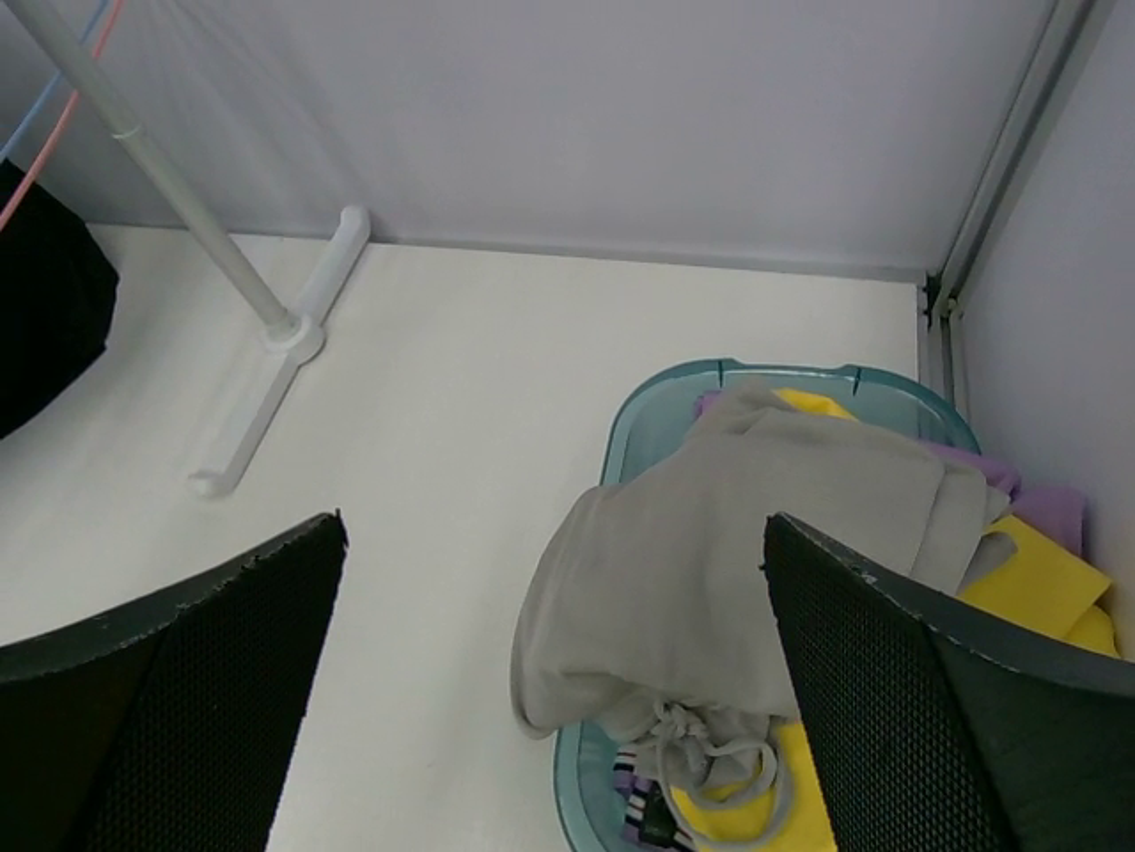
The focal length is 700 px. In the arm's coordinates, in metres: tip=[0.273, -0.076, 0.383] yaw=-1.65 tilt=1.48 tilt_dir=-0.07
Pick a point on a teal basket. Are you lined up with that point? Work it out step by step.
Teal basket: pixel (657, 416)
Spot straight below the gripper: (627, 777)
Gap right in the image ~ 0.037 m
Gap up in the image ~ 0.243 m
Image right, in the arm's axes = (cos(yaw), sin(yaw)) = (cos(-1.65), sin(-1.65)) = (-0.079, -0.997)
Image up, in the arm's axes = (-sin(yaw), cos(yaw)) = (0.997, -0.079)
Move = gap right * image right + gap up * image up = 0.037 * (-0.079, -0.997) + 0.243 * (0.997, -0.079) = (0.239, -0.056) m
New position = tip + move = (0.273, -0.076) + (0.239, -0.056) = (0.512, -0.132) m
Length of the move = sqrt(0.239**2 + (-0.056)**2) = 0.245 m
Lined up (within 0.02 m)? 0.245 >= 0.02, so no
